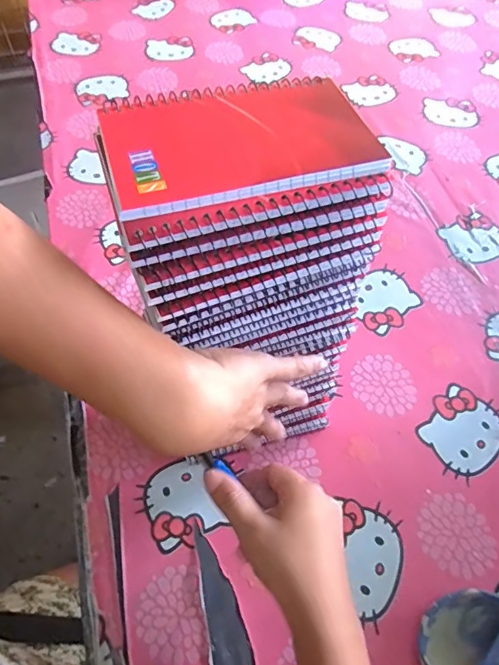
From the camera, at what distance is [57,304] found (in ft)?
0.772

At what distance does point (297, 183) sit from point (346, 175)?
0.97 inches

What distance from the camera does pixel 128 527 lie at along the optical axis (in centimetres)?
42.2

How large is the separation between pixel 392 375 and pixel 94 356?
0.344 m

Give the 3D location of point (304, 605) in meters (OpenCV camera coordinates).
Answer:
(0.032, 0.158, 0.292)

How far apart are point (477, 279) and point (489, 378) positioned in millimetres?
133

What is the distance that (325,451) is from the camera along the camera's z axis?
0.464 meters

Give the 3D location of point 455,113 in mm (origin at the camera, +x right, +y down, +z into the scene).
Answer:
(308, -325, 771)

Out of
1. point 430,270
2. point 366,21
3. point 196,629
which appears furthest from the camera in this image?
point 366,21

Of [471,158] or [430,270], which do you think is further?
[471,158]

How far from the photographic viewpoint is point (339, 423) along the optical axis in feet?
1.574

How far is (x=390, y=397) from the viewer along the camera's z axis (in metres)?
0.499

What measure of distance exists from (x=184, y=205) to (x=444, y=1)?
1008 millimetres

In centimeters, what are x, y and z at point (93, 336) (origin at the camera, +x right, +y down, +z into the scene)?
(-7.4, 0.2, 24.5)

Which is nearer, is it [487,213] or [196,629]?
[196,629]

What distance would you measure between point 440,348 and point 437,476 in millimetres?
140

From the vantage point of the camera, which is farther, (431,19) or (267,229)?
(431,19)

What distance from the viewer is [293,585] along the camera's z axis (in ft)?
0.982

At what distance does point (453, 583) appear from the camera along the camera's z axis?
1.320ft

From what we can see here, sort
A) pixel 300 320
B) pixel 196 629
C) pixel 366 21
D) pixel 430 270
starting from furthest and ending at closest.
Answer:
pixel 366 21, pixel 430 270, pixel 196 629, pixel 300 320

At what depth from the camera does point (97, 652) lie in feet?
1.217

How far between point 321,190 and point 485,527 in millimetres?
340

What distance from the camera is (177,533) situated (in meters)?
0.421
